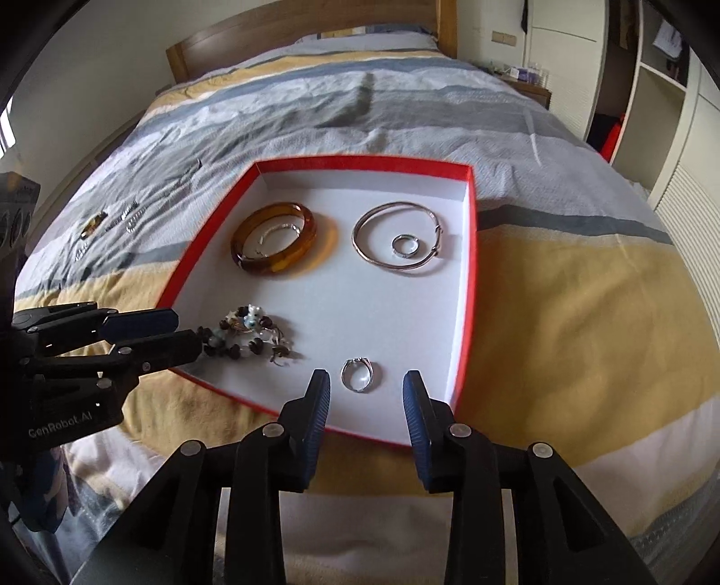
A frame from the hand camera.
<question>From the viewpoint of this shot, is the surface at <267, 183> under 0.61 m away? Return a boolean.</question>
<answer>True</answer>
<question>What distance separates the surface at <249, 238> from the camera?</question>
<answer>It's about 0.225 m away.</answer>
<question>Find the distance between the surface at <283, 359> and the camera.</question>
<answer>I'd estimate 0.168 m.</answer>
